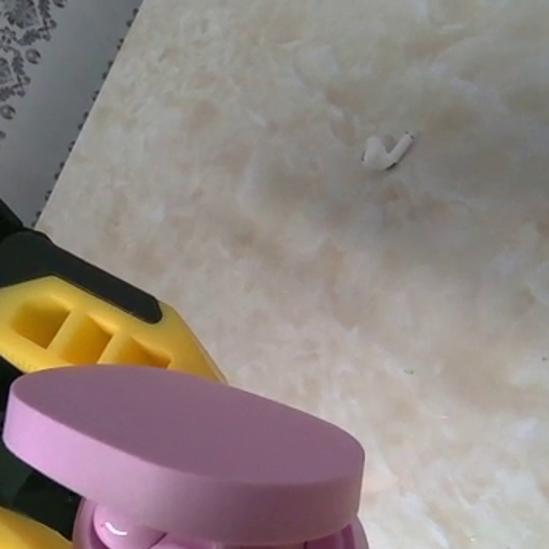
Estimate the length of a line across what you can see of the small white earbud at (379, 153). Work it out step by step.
Physical size ≈ 2.7 cm
Opposite edges: (364, 155), (408, 150)
Size in the image = √((408 − 364)² + (155 − 150)²) = 44 px
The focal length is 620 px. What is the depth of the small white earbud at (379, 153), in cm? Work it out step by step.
Depth = focal length × physical size / size in the image = 620 × 2.7 / 44 = 38.0 cm
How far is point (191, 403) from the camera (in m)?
0.099
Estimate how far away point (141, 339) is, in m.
0.127
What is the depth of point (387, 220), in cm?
37.1
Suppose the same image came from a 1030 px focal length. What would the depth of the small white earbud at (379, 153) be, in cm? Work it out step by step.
Depth = focal length × physical size / size in the image = 1030 × 2.7 / 44 = 63.2 cm
